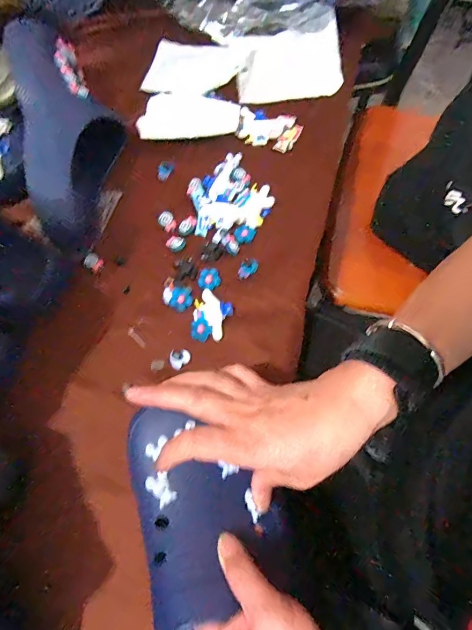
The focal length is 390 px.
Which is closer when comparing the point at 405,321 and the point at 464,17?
the point at 405,321

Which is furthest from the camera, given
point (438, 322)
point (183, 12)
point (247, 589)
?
point (183, 12)

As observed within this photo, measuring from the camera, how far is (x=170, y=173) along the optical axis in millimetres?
508

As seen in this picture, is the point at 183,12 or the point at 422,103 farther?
the point at 422,103

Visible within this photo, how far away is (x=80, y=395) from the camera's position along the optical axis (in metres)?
0.401

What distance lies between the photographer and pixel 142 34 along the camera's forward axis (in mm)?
631

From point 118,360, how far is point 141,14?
561 mm

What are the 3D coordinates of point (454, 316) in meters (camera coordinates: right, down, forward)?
(0.170, 0.001, 0.302)

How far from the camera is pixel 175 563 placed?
28.2cm

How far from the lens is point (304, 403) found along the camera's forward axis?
277 mm

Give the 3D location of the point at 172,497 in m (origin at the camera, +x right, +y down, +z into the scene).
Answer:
(-0.050, 0.144, 0.306)

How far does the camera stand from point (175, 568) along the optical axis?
0.280 m

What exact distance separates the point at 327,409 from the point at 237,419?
0.064 metres

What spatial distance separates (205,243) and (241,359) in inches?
5.81

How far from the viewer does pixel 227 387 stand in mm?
304

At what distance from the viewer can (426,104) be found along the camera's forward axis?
4.709 feet

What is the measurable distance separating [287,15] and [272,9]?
2.2 cm

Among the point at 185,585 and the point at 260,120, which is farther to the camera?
the point at 260,120

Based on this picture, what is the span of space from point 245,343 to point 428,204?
1.326ft

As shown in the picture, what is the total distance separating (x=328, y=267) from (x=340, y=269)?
0.065 ft

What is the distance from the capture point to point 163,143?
50.9 centimetres

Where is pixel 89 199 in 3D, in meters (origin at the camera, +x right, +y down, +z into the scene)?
(-0.176, -0.138, 0.465)

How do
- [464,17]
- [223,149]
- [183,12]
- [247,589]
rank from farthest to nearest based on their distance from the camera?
1. [464,17]
2. [183,12]
3. [223,149]
4. [247,589]
